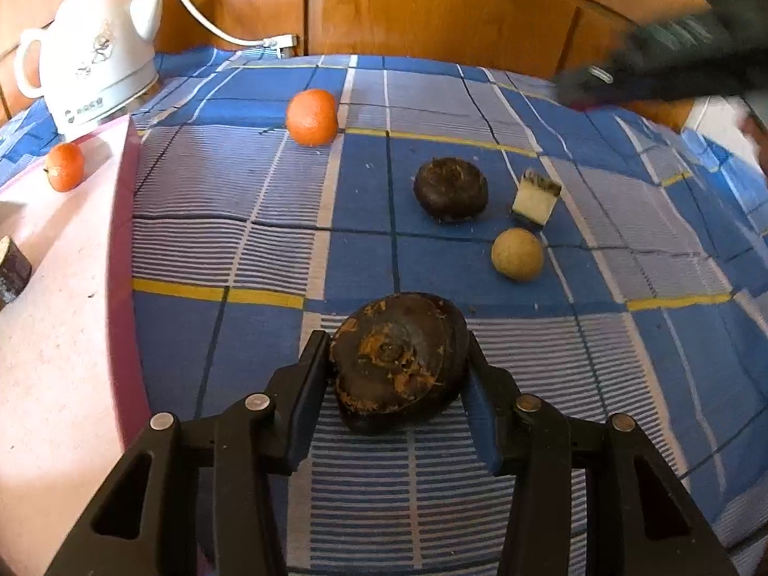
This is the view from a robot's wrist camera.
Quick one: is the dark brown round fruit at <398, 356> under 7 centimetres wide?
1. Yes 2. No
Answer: 1
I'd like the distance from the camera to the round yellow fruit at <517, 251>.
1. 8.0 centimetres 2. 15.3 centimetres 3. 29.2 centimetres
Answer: 2
